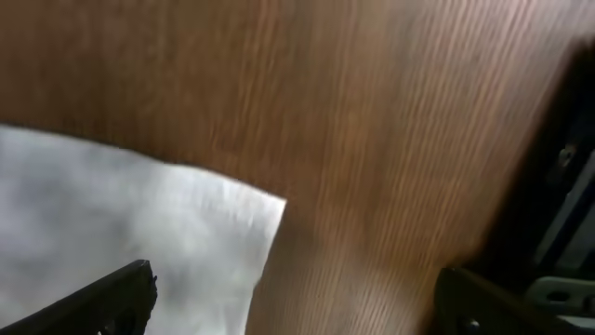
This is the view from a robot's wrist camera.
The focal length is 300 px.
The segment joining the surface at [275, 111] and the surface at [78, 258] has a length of 13.4 cm.
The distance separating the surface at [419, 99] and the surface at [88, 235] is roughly 17.6 cm.
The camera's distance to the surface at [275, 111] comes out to 13.1 cm.
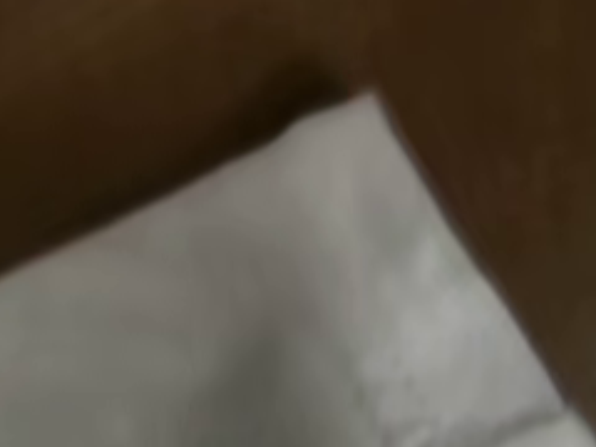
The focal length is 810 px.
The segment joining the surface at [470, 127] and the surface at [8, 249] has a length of 5.8 cm.
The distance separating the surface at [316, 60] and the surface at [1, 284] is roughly 4.8 cm.
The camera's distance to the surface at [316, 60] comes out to 9.5 cm.
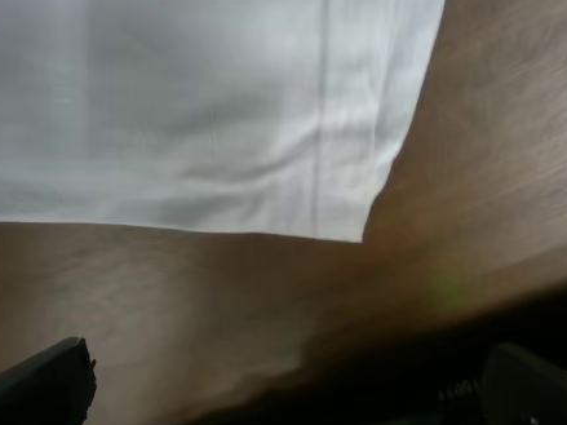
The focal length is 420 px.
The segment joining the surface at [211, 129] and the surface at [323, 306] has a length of 10.2 cm.
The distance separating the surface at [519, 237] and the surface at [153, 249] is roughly 16.1 cm.
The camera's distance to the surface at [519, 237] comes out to 17.7 cm.
